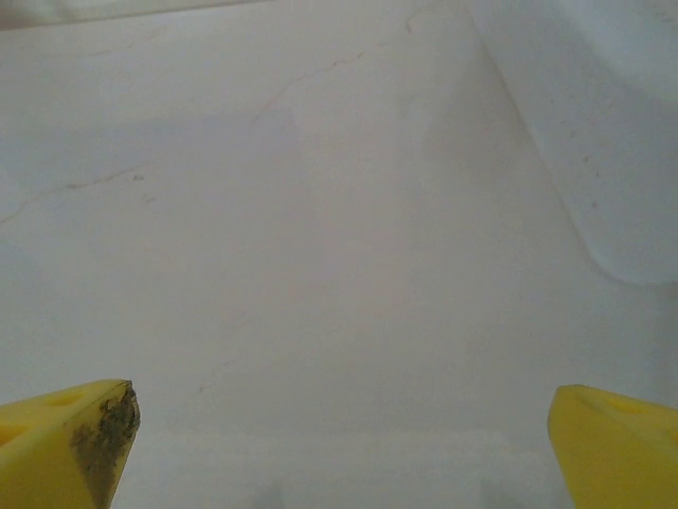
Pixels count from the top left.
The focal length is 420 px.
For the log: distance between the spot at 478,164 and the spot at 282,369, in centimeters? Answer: 13.9 cm
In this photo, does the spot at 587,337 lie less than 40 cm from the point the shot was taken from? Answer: yes
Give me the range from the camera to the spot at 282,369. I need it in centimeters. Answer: 15.9 cm
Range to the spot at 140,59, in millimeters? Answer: 326 mm
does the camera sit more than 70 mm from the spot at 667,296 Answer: yes
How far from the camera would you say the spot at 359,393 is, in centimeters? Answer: 15.0 cm
